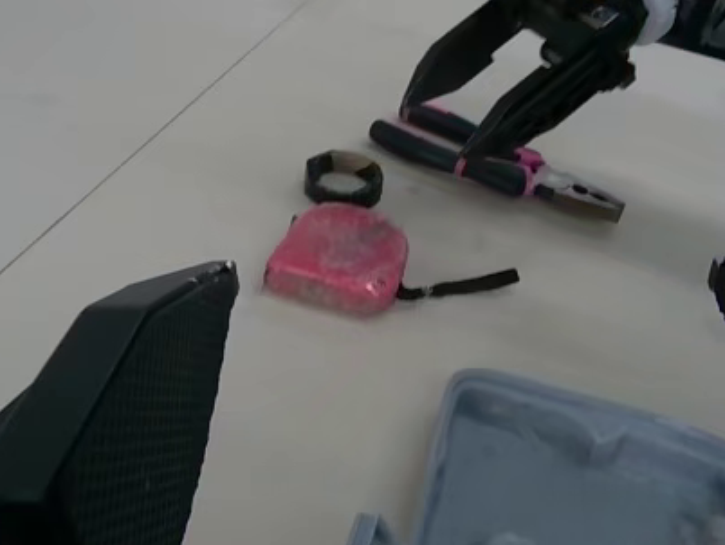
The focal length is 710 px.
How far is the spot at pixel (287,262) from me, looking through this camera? 328 mm.
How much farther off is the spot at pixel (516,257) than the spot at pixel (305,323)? Roughly 56 mm.
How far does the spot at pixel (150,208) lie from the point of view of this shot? Roughly 362 mm from the viewpoint.
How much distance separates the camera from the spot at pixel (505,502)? The spot at pixel (505,502) sits about 251 mm away.
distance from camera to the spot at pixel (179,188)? 377 mm or so.
